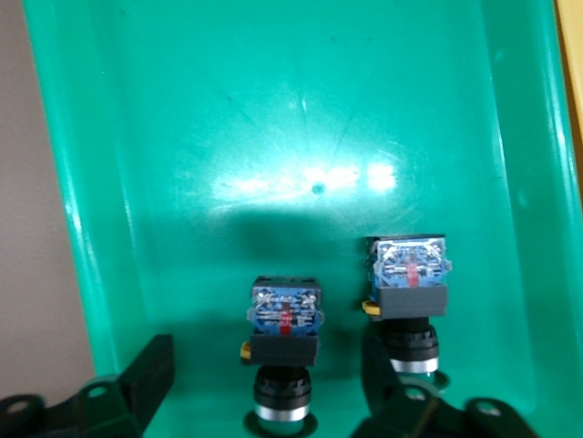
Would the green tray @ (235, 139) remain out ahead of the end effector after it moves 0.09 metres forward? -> No
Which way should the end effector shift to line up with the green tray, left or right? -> left
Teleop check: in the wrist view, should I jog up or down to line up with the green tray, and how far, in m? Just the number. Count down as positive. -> -0.100
